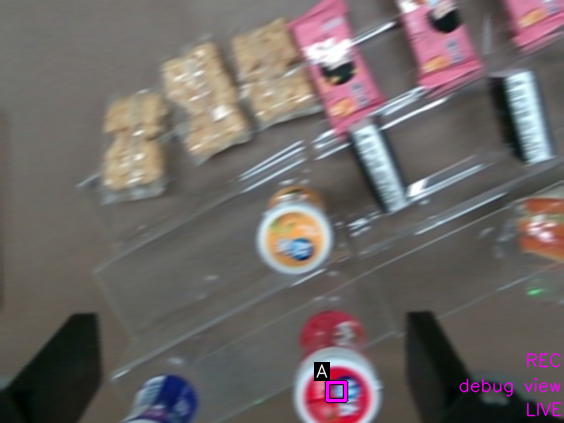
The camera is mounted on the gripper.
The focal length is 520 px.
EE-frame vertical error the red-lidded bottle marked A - Down: 0.137 m
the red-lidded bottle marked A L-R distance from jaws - Right: 0.039 m
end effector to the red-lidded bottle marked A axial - 0.172 m
